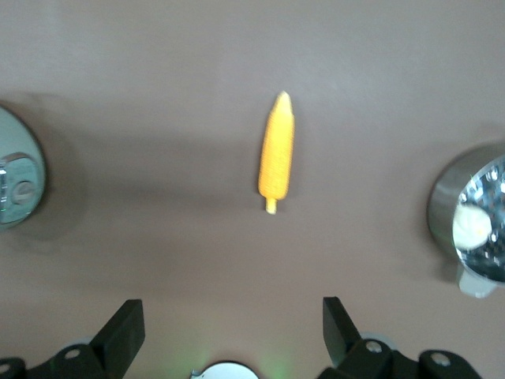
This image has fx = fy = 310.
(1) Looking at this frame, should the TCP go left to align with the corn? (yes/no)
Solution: No.
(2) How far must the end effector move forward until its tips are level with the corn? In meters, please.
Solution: 0.365 m.
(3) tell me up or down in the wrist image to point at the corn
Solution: Up.
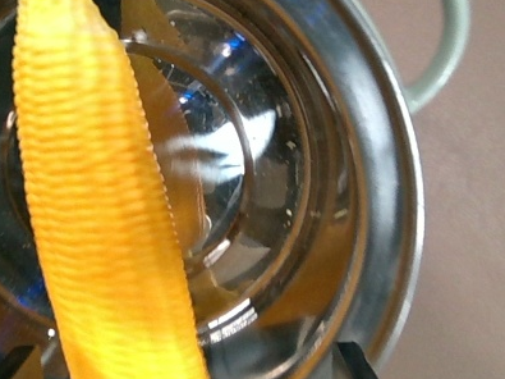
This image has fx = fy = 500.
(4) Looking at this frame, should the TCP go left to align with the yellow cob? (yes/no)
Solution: Yes.
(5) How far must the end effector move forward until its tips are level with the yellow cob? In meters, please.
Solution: 0.024 m.
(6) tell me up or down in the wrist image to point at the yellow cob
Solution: Up.
